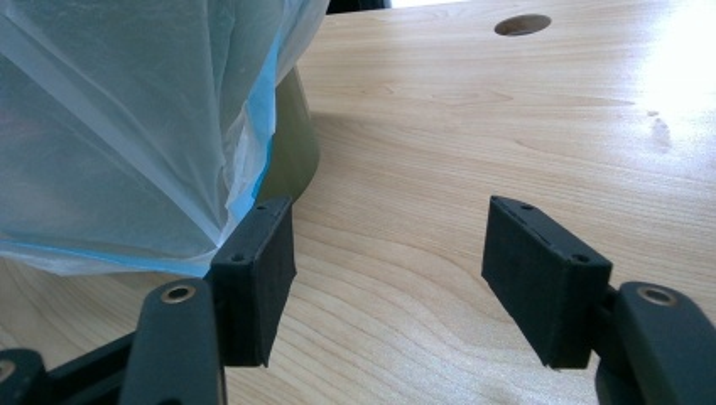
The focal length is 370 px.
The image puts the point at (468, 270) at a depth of 169 mm.
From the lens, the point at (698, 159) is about 178 mm away.
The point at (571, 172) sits 194 mm from the camera.
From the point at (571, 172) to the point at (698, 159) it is 55 mm.
